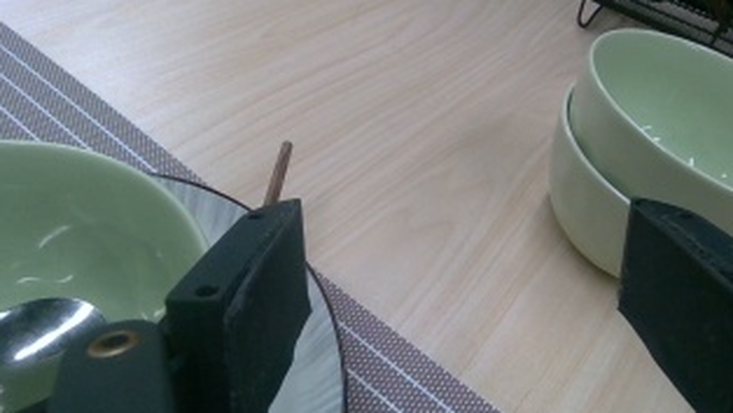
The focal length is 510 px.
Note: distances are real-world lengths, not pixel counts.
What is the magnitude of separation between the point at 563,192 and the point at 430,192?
0.07 metres

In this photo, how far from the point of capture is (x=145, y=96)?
0.29 m

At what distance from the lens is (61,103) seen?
0.909 ft

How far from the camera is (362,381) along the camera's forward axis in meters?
0.19

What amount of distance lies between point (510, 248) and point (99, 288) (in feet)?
0.57

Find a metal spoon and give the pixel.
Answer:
[31, 330]

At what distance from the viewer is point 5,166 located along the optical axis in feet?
0.51

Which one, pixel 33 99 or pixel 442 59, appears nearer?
pixel 33 99

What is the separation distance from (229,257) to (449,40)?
0.33 meters

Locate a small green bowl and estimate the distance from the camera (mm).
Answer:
[26, 229], 165 mm

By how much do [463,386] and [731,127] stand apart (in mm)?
191

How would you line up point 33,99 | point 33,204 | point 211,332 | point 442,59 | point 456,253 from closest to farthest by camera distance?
point 211,332, point 33,204, point 456,253, point 33,99, point 442,59

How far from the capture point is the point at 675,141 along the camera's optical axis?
0.832 ft

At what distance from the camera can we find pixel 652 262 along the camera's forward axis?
84 millimetres

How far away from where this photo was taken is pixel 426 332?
210 mm

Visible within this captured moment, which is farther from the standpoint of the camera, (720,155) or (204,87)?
(204,87)

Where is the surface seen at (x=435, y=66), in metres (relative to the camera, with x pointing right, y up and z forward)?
(0.048, 0.097, 0.346)

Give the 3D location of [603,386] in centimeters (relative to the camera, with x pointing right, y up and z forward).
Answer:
(9.8, -7.5, 20.1)

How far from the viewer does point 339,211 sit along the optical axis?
0.25 metres
